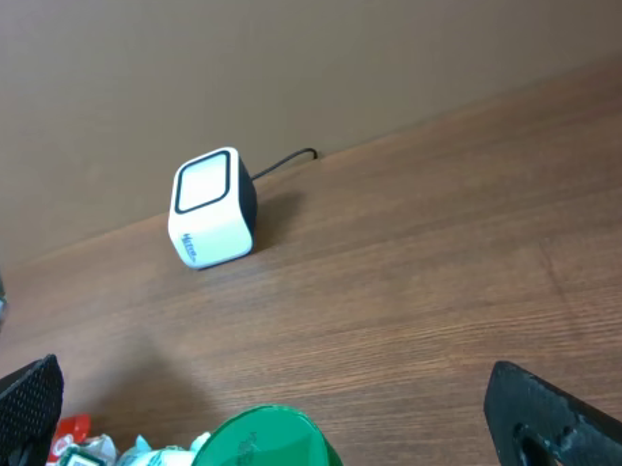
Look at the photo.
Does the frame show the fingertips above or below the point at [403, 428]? above
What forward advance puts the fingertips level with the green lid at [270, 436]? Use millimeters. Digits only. 61
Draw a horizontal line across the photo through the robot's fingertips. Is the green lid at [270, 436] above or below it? below
